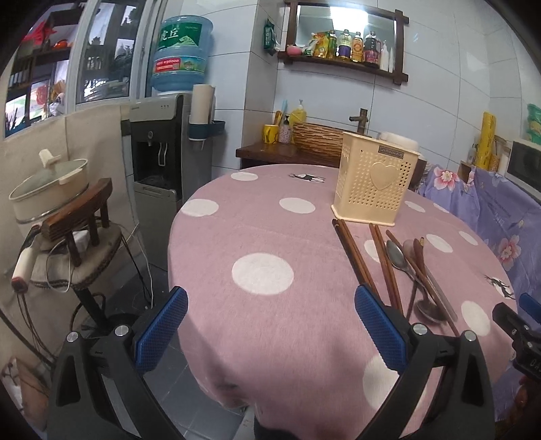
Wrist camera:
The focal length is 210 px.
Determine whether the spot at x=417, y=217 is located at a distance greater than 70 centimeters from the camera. no
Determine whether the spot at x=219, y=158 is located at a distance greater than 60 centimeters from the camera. yes
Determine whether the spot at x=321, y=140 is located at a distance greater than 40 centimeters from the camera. yes
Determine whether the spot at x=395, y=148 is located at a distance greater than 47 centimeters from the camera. no
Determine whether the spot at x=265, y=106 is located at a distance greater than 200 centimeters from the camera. no
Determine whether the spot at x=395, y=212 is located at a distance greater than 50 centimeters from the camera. no
